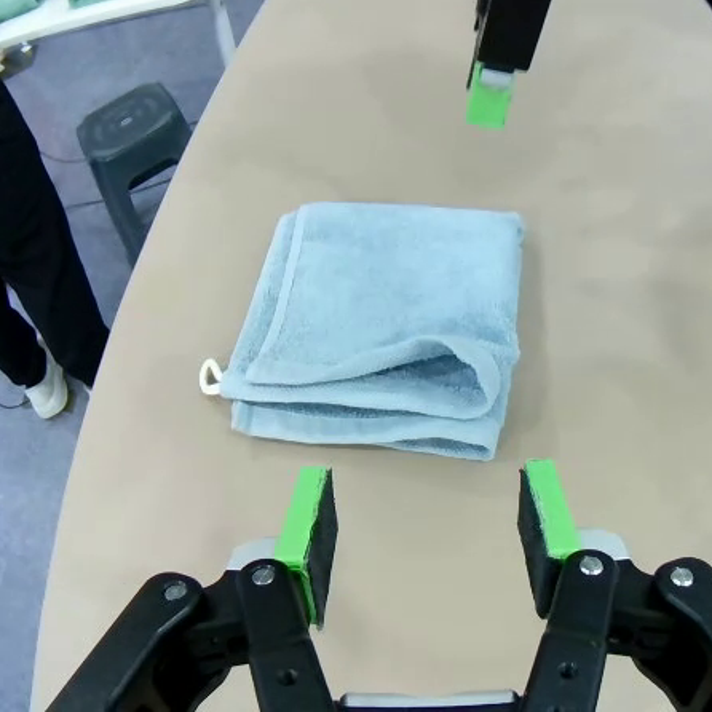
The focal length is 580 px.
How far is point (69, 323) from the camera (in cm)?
100.9
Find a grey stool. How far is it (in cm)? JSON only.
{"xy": [134, 136], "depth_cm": 121.7}
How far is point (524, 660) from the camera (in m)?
0.280
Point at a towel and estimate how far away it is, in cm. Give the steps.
Location: (375, 340)
Edge pixels: (249, 312), (516, 338)
Size in the image = sqrt((516 - 249)^2 + (338 - 312)^2) = 268 px
Actual size: about 18.4 cm
Distance = focal length * actual size / size in the image = 580 * 18.4 / 268 = 39.8 cm
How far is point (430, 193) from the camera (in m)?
0.450
